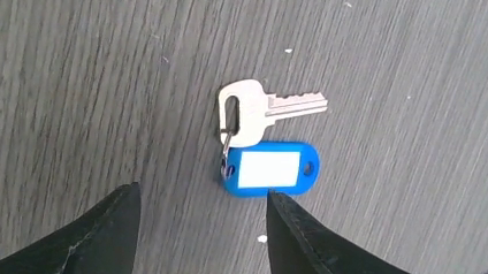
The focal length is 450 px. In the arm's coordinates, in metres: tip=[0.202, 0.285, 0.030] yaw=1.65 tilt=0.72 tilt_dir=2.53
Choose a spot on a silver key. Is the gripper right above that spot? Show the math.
Silver key: pixel (258, 109)
Spot straight below the gripper: (176, 179)
Error right in the image ≈ 0.032 m
Error up in the image ≈ 0.024 m
Image right, in the arm's axes = (cos(yaw), sin(yaw)) = (cos(1.65), sin(1.65)) = (-0.079, 0.997)
Image up, in the arm's axes = (-sin(yaw), cos(yaw)) = (-0.997, -0.079)
Move = error right × image right + error up × image up = 0.032 × (-0.079, 0.997) + 0.024 × (-0.997, -0.079) = (-0.026, 0.030) m
New position = tip + move = (0.202, 0.285) + (-0.026, 0.030) = (0.176, 0.315) m
Distance to move = √((-0.026)² + 0.030²) = 0.040 m
Lined up (within 0.02 m)? 0.040 ≥ 0.02, so no
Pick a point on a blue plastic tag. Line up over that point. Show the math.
Blue plastic tag: pixel (269, 165)
Spot straight below the gripper: (176, 179)
Error right in the image ≈ 0.039 m
Error up in the image ≈ 0.000 m
Image right, in the arm's axes = (cos(yaw), sin(yaw)) = (cos(1.65), sin(1.65)) = (-0.079, 0.997)
Image up, in the arm's axes = (-sin(yaw), cos(yaw)) = (-0.997, -0.079)
Move = error right × image right + error up × image up = 0.039 × (-0.079, 0.997) + 0.000 × (-0.997, -0.079) = (-0.003, 0.039) m
New position = tip + move = (0.202, 0.285) + (-0.003, 0.039) = (0.199, 0.324) m
Distance to move = √((-0.003)² + 0.039²) = 0.039 m
Lined up already (within 0.02 m)? 0.039 ≥ 0.02, so no
